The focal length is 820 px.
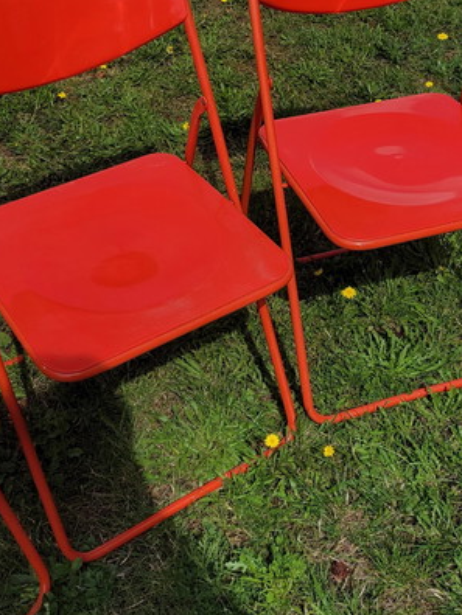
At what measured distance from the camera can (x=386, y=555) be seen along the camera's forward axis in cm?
196

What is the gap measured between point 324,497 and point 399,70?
1.97 meters

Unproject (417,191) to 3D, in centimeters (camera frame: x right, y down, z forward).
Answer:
(46, -28, 197)

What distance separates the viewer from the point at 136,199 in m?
2.01

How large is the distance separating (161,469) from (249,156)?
2.89 ft

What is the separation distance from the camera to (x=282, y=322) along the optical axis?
2.49 meters

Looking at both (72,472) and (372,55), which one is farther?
(372,55)

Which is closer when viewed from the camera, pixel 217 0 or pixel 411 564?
pixel 411 564

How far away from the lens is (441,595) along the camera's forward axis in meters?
1.89

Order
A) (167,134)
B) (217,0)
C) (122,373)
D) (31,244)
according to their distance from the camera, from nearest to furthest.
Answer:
(31,244) → (122,373) → (167,134) → (217,0)

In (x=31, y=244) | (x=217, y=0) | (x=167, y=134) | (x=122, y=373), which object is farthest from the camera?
(x=217, y=0)

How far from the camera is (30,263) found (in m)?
1.84

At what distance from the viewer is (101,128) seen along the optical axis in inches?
124

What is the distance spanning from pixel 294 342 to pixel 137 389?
0.46m

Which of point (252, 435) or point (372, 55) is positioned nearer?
point (252, 435)

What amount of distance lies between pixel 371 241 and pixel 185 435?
2.48 ft

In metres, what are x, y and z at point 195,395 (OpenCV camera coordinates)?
(-0.10, 0.24, 2.31)

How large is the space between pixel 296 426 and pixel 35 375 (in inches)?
30.1

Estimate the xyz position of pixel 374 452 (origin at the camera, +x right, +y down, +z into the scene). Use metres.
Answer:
(0.37, 0.37, 2.15)

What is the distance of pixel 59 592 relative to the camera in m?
1.93

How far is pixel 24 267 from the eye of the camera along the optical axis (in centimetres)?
183

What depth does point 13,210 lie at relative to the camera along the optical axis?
6.52 ft

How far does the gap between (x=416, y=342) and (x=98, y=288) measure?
1.04 m
